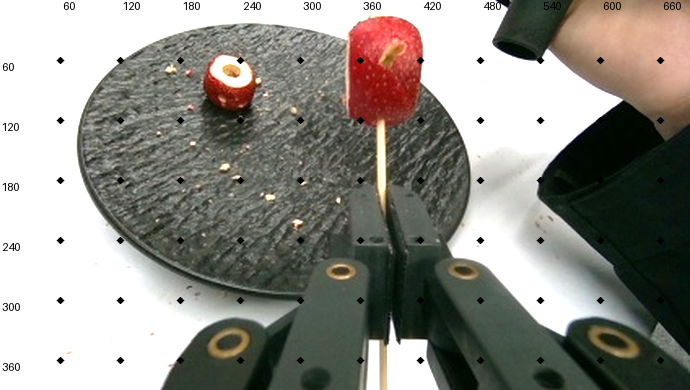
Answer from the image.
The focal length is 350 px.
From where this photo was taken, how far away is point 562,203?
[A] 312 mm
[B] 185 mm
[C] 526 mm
B
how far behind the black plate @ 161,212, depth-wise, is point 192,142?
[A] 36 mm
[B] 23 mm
A
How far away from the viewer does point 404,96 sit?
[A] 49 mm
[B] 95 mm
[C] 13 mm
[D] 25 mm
B
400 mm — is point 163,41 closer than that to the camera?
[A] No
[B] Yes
B
